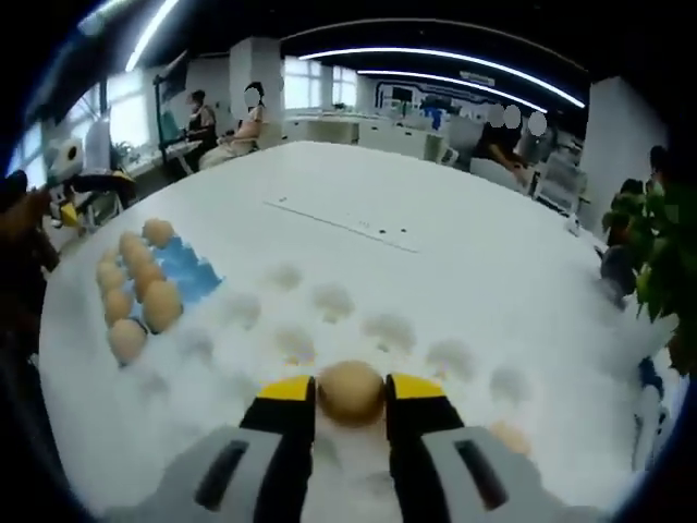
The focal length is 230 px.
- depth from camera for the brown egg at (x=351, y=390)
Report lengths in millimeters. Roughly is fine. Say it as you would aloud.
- ninety-eight millimetres
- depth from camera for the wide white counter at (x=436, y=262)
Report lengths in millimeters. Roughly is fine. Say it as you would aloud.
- two hundred seventy-six millimetres
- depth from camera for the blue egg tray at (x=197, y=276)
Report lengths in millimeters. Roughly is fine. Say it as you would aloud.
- two hundred millimetres
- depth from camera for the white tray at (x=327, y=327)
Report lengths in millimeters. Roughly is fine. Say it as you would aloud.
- one hundred seventy-three millimetres
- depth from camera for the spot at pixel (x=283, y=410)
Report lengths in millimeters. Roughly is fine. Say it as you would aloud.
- sixty-nine millimetres
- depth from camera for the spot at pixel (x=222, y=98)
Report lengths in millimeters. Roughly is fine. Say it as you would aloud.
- two thousand nine hundred forty millimetres
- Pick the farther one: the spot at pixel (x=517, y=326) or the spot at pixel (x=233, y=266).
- the spot at pixel (x=233, y=266)
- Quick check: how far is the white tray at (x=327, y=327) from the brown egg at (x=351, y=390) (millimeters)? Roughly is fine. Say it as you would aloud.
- seventy-eight millimetres
